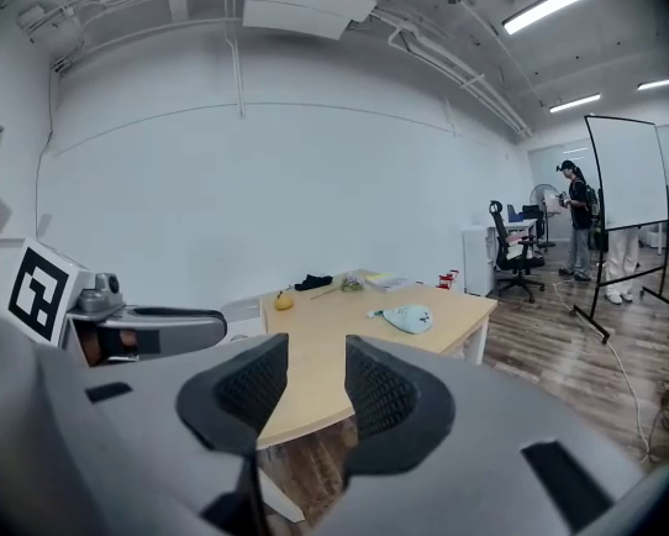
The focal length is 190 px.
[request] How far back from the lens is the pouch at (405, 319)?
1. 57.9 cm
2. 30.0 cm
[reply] 1.
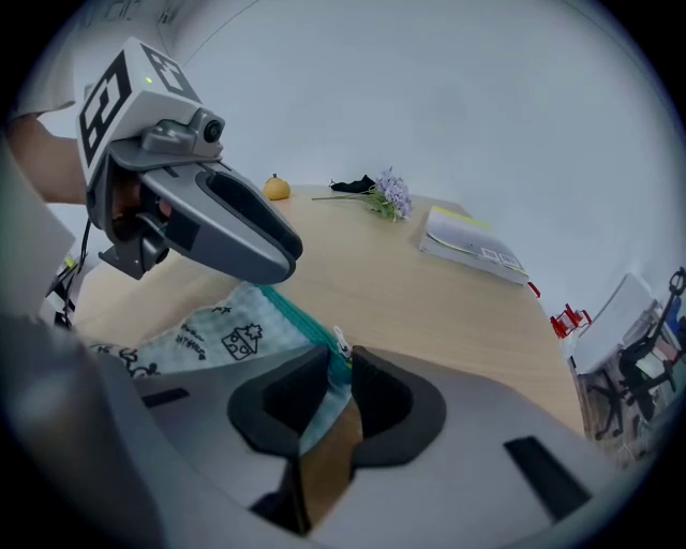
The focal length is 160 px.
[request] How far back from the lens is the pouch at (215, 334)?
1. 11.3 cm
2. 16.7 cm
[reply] 1.
